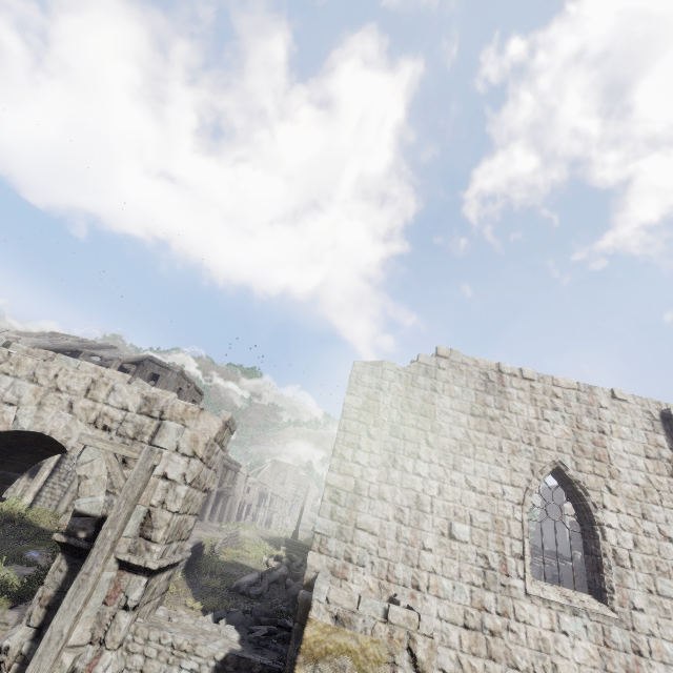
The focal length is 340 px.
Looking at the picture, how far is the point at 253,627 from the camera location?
9.05 metres

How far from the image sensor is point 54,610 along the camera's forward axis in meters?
6.76

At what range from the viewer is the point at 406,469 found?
30.0 feet

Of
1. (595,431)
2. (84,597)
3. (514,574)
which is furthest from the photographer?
(595,431)

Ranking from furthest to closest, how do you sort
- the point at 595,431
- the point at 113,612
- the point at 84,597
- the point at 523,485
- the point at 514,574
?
the point at 595,431 → the point at 523,485 → the point at 514,574 → the point at 113,612 → the point at 84,597

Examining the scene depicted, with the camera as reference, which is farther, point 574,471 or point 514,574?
point 574,471

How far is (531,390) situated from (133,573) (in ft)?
37.7

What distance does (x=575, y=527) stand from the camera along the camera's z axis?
2639 cm

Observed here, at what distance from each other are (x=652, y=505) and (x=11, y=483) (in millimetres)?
18001

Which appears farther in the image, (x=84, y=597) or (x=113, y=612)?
(x=113, y=612)

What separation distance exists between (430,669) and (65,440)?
8.92 m

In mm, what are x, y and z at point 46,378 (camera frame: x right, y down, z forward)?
(-7641, 1096, 8875)

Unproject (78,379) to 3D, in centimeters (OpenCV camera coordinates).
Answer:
(-688, 114, 897)

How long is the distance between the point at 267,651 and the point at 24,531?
11.4 meters

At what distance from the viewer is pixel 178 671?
22.5 feet

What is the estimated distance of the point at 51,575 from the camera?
7.01m

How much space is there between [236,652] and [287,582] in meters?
6.68

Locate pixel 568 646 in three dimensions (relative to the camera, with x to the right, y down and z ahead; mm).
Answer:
(5173, 6910, 7508)

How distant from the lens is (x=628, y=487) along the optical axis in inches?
362

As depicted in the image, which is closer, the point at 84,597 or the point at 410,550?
the point at 84,597

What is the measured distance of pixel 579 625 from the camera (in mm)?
7719

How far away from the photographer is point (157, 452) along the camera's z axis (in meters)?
6.53

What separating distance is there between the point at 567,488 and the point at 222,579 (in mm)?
12790
